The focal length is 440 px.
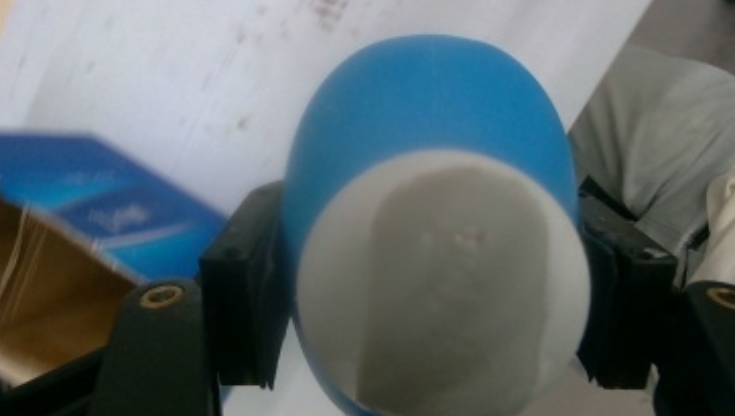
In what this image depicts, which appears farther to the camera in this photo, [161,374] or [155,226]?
[155,226]

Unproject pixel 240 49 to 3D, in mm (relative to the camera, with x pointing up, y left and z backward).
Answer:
(144, 115, -397)

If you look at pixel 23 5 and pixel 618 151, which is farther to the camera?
pixel 618 151

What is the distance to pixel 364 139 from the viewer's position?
7.3 centimetres

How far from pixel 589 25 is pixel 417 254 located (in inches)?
15.12

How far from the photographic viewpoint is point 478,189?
0.063 metres

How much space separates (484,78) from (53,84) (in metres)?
0.478

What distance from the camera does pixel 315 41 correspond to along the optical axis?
389mm

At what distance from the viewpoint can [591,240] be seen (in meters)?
0.081

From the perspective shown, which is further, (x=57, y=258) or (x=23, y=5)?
(x=23, y=5)

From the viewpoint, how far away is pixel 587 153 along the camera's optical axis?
0.550m

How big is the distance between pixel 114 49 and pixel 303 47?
18.0 centimetres

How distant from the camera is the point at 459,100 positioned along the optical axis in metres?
0.076

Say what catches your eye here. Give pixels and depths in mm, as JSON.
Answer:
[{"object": "bottle", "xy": [431, 136], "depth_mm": 70}, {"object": "box", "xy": [55, 248], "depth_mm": 306}]

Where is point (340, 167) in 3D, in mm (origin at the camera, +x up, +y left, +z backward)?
(7, 4, -72)

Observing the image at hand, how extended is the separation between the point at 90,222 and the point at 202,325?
0.889ft

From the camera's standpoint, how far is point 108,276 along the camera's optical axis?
397 millimetres

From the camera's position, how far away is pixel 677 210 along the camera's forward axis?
1.616 feet
